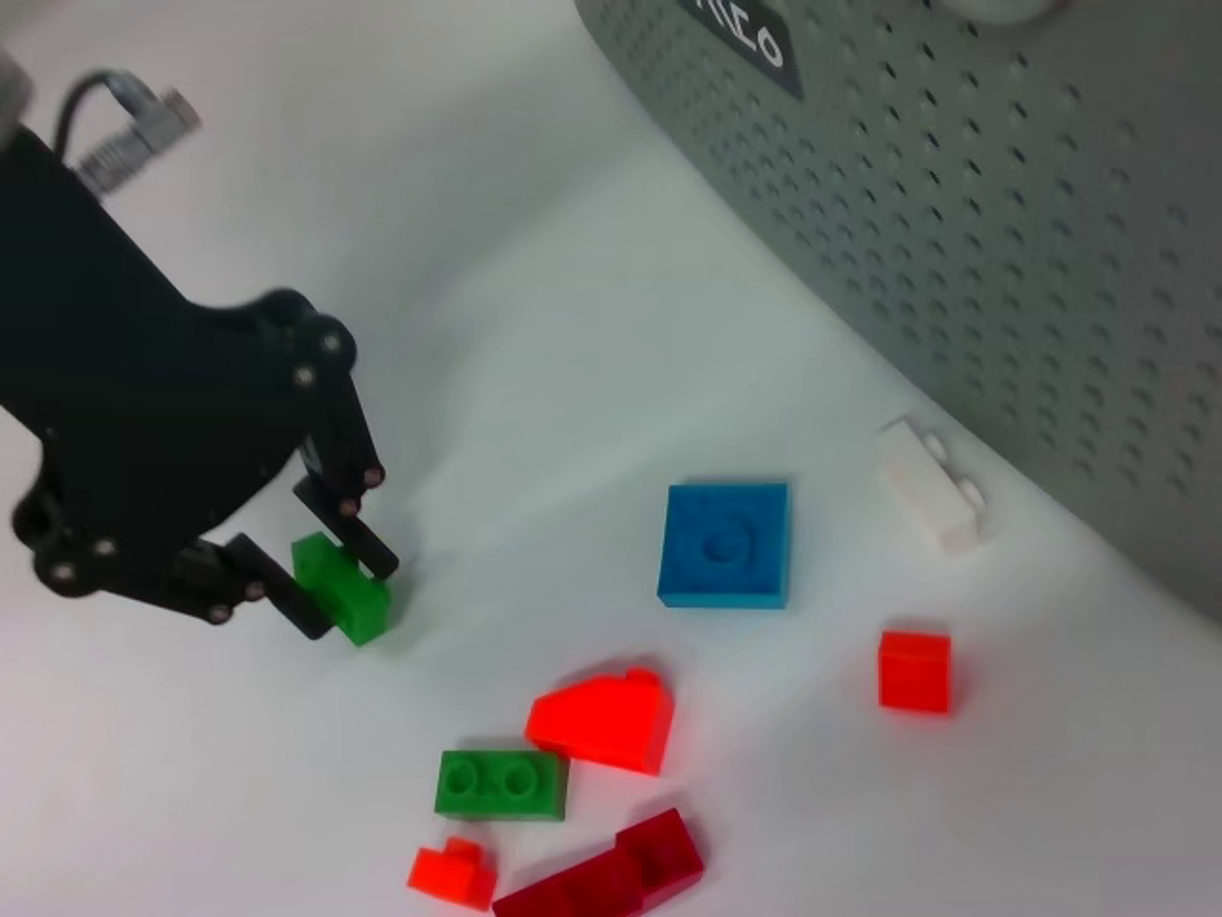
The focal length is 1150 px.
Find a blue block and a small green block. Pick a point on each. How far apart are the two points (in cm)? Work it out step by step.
Blue block: pixel (728, 530), depth ≈ 30.0 cm
Small green block: pixel (482, 784), depth ≈ 28.9 cm
Gap in the image plane ≈ 8.8 cm
Depth gap = 30.0 - 28.9 = 1.1 cm
Total distance = √(gap in the image plane² + depth gap²) = √(8.8² + 1.1²) = 8.9 cm
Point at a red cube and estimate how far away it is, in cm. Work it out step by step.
Location: (913, 660)
Edges: (915, 633), (915, 711)
Size in pixels = 711 - 633 = 78 px
True size ≈ 1.8 cm
Distance from the camera = focal length × true size / size in pixels = 1150 × 1.8 / 78 = 26.5 cm
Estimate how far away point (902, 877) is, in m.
0.26
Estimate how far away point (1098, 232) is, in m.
0.19
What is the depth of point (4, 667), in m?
0.36
